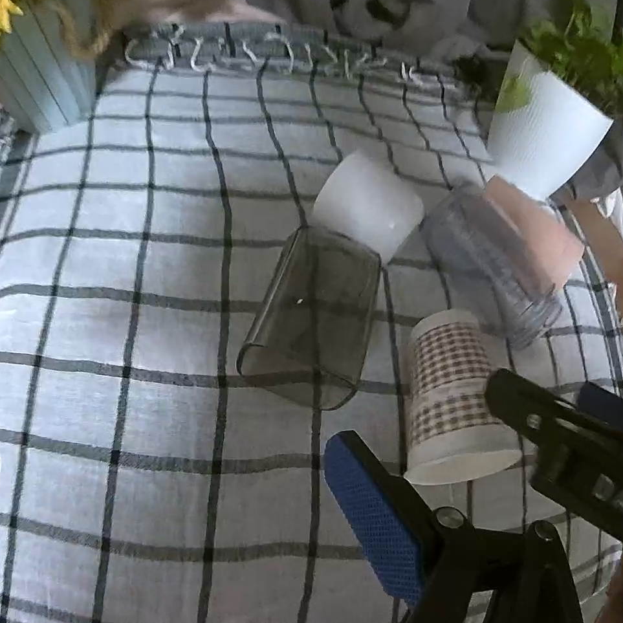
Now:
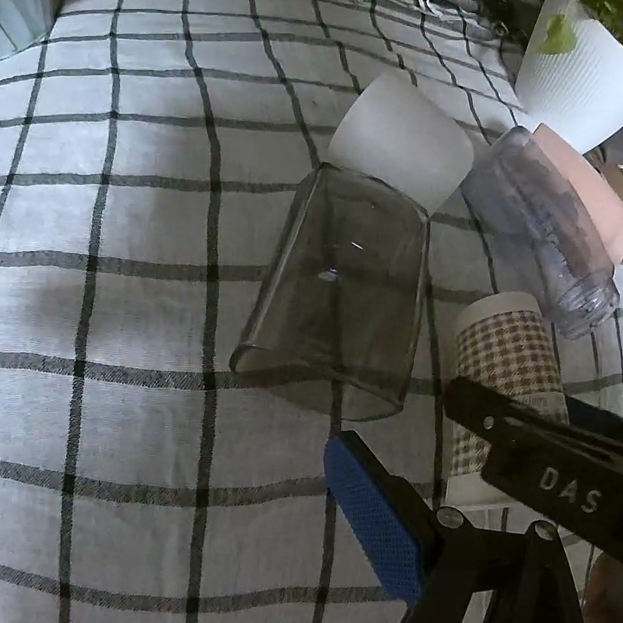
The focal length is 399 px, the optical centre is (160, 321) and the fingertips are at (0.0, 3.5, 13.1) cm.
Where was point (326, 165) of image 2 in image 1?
[306, 226]
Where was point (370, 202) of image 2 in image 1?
[342, 252]
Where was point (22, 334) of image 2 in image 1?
[82, 347]
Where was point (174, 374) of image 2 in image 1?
[196, 377]
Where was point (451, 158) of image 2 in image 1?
[403, 216]
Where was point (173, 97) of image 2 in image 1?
[196, 172]
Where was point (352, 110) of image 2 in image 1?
[328, 182]
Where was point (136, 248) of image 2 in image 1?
[169, 287]
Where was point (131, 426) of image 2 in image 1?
[163, 413]
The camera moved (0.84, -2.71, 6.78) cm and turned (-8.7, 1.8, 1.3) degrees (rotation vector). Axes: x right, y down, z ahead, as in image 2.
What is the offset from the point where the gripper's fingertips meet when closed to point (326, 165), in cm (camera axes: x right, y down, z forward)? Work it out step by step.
Match in image 1: (306, 226)
Lens distortion: too large to triangulate
Depth ≈ 14.8 cm
Right of the camera ≈ 7.0 cm
Down from the camera ≈ -6.5 cm
From the fingertips = (right, down, depth) - fingertips = (7.0, -6.5, 14.8) - (0.0, 3.5, 13.1) = (7.0, -10.0, 1.7) cm
Would the fingertips close on that exact spot? no
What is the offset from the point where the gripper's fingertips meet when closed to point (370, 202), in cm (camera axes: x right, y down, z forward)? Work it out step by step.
Match in image 1: (342, 252)
Lens distortion: too large to triangulate
Depth ≈ 14.0 cm
Right of the camera ≈ 8.5 cm
Down from the camera ≈ -4.8 cm
From the fingertips = (right, down, depth) - fingertips = (8.5, -4.8, 14.0) - (0.0, 3.5, 13.1) = (8.5, -8.3, 0.9) cm
Would the fingertips close on that exact spot? no
